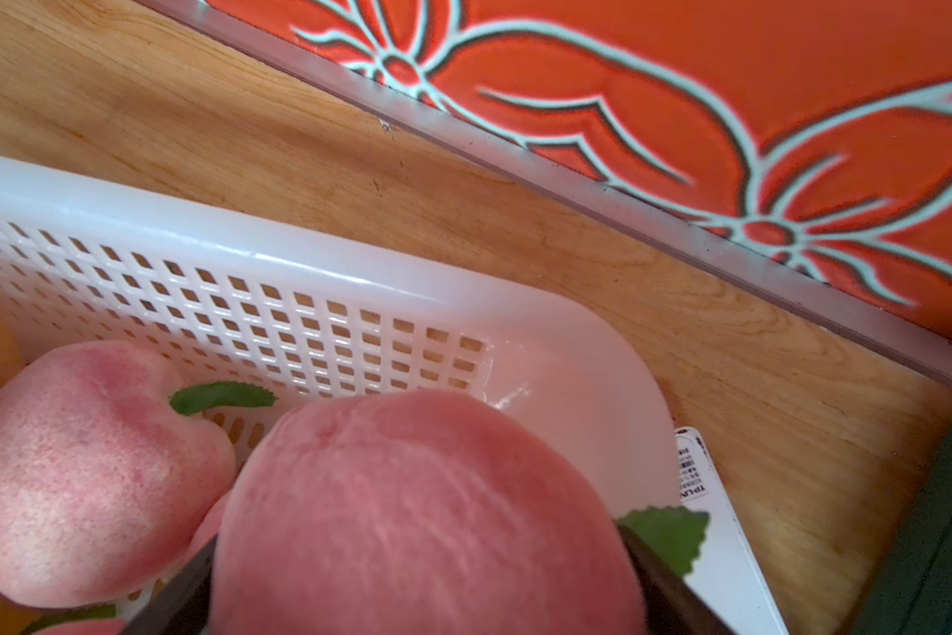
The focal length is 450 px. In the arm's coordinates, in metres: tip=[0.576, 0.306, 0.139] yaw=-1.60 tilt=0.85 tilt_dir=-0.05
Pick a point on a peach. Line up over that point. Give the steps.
Peach: at (94, 475)
Where the gripper would land: (419, 523)
Offset right in the picture ≈ -0.096 m
Offset up in the picture ≈ 0.015 m
Picture right, in the arm's axes = (cos(yaw), sin(yaw)) = (cos(-1.60), sin(-1.60)) = (-0.029, -1.000)
Picture up, in the arm's axes = (-sin(yaw), cos(yaw)) = (1.000, -0.029)
Move = offset right · picture right + offset up · picture up = -0.096 · (-0.029, -1.000) + 0.015 · (1.000, -0.029) = (0.018, 0.096) m
Goal = tip + move = (0.576, 0.306) + (0.018, 0.096) = (0.594, 0.402) m
Length of the move = √(0.018² + 0.096²) = 0.098 m
Lined up already (within 0.02 m)? 0.098 ≥ 0.02, so no
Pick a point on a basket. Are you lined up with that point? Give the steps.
Basket: at (286, 308)
Where the gripper would land: (419, 523)
Offset right in the picture ≈ -0.044 m
Offset up in the picture ≈ 0.062 m
Picture right, in the arm's axes = (cos(yaw), sin(yaw)) = (cos(-1.60), sin(-1.60)) = (-0.029, -1.000)
Picture up, in the arm's axes = (-sin(yaw), cos(yaw)) = (1.000, -0.029)
Move = offset right · picture right + offset up · picture up = -0.044 · (-0.029, -1.000) + 0.062 · (1.000, -0.029) = (0.063, 0.042) m
Goal = tip + move = (0.576, 0.306) + (0.063, 0.042) = (0.639, 0.348) m
Length of the move = √(0.063² + 0.042²) = 0.076 m
Lined up (within 0.02 m)? 0.076 ≥ 0.02, so no
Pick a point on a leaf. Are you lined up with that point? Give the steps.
Leaf: at (670, 528)
Where the gripper would land: (419, 523)
Offset right in the picture ≈ 0.055 m
Offset up in the picture ≈ 0.005 m
Picture right, in the arm's axes = (cos(yaw), sin(yaw)) = (cos(-1.60), sin(-1.60)) = (-0.029, -1.000)
Picture up, in the arm's axes = (-sin(yaw), cos(yaw)) = (1.000, -0.029)
Move = offset right · picture right + offset up · picture up = 0.055 · (-0.029, -1.000) + 0.005 · (1.000, -0.029) = (0.003, -0.055) m
Goal = tip + move = (0.576, 0.306) + (0.003, -0.055) = (0.579, 0.251) m
Length of the move = √(0.003² + (-0.055)²) = 0.055 m
Lined up (within 0.02 m)? 0.055 ≥ 0.02, so no
